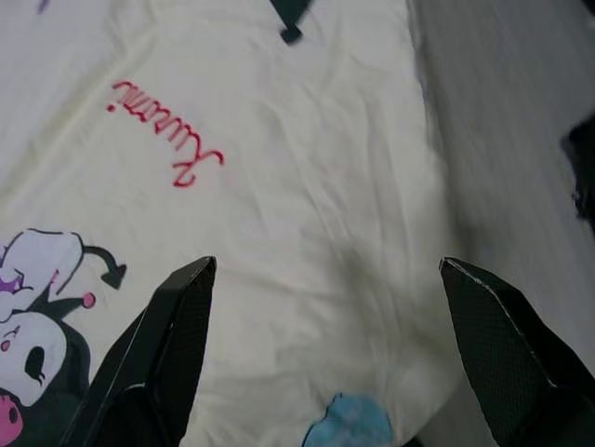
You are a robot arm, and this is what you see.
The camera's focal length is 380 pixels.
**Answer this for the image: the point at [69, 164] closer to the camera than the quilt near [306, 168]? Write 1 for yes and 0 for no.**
0

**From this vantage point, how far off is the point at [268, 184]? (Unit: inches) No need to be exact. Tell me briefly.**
From the lens, the point at [268, 184] is about 9 inches away.

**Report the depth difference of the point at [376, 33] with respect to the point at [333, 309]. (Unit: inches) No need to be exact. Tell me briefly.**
Measured from the camera, the point at [376, 33] sits behind the point at [333, 309] by 2 inches.

